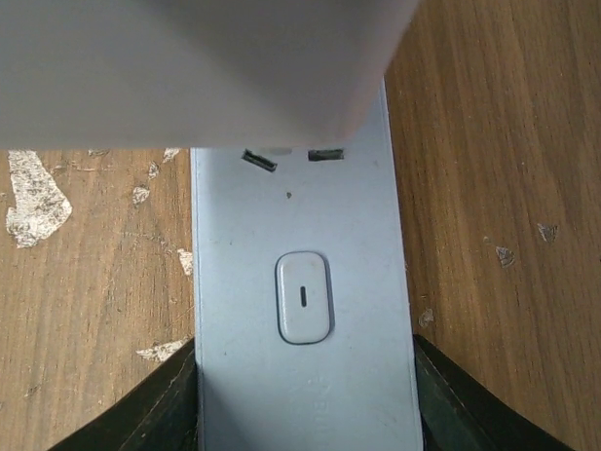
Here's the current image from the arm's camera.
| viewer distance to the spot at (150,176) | 11.1 cm |
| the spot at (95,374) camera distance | 10.0 cm |
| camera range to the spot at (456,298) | 10.5 cm |
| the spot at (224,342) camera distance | 7.4 cm |
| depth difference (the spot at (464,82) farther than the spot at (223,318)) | 4.3 cm |
